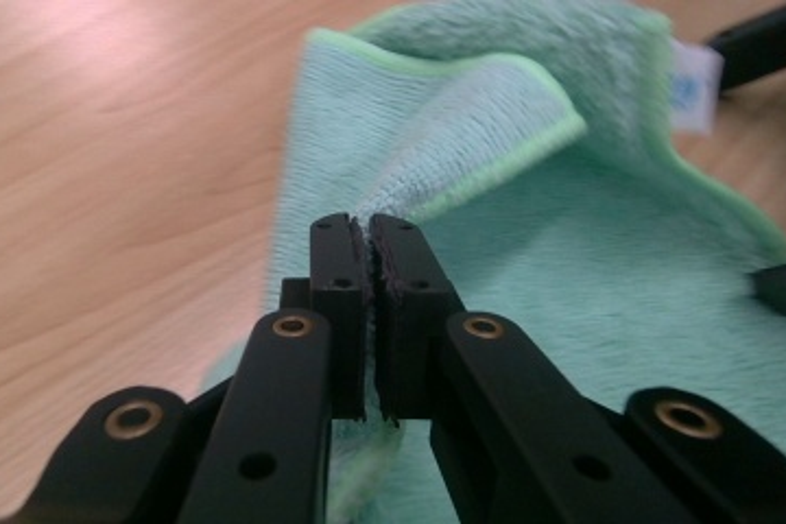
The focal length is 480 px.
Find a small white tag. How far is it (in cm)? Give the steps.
Position in the image: (695, 77)
Edge pixels: (693, 131), (698, 46)
Apparent span = √((698 − 693)² + (131 − 46)²) = 85 px
Physical span ≈ 3.1 cm
Distance from the camera = focal length × physical span / apparent span = 480 × 3.1 / 85 = 17.5 cm
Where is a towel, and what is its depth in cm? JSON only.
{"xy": [479, 125], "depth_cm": 13.5}
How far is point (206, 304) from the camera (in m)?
0.144
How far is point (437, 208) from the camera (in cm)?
13.3
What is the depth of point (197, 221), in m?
0.157
